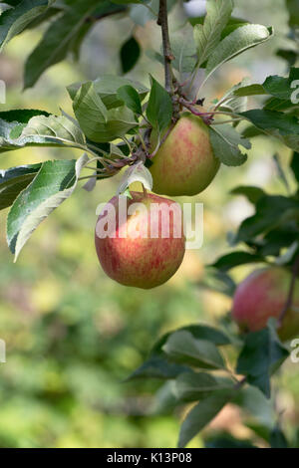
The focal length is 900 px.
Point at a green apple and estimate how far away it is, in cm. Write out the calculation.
Pixel: (184, 159)
Endpoints: (172, 195), (197, 117)
Apparent size = sqrt((197 - 172)^2 + (195 - 117)^2) = 82 px
Physical size: about 6.8 cm
Distance from the camera = focal length * physical size / apparent size = 900 * 6.8 / 82 = 74.6 cm
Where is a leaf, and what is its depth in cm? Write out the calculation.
Pixel: (41, 199)
Endpoints: (8, 244), (84, 154)
Apparent size = sqrt((84 - 8)^2 + (244 - 154)^2) = 118 px
Physical size: about 8.4 cm
Distance from the camera = focal length * physical size / apparent size = 900 * 8.4 / 118 = 64.1 cm
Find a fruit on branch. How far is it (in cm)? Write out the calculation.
Pixel: (141, 239)
Endpoints: (139, 287), (142, 193)
Apparent size = sqrt((142 - 139)^2 + (287 - 193)^2) = 94 px
Physical size: about 7.4 cm
Distance from the camera = focal length * physical size / apparent size = 900 * 7.4 / 94 = 70.9 cm
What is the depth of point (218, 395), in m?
0.953
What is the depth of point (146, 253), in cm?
70.5
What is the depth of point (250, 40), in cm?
72.2
